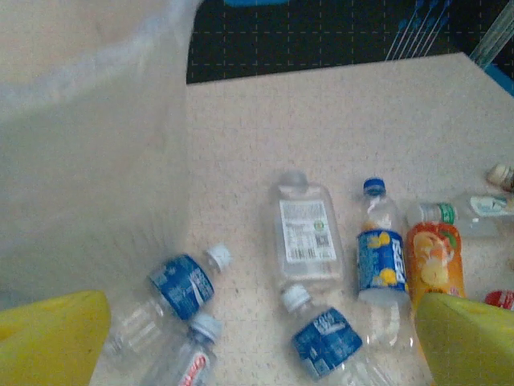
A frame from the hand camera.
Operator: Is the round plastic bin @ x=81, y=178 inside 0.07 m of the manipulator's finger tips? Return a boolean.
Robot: false
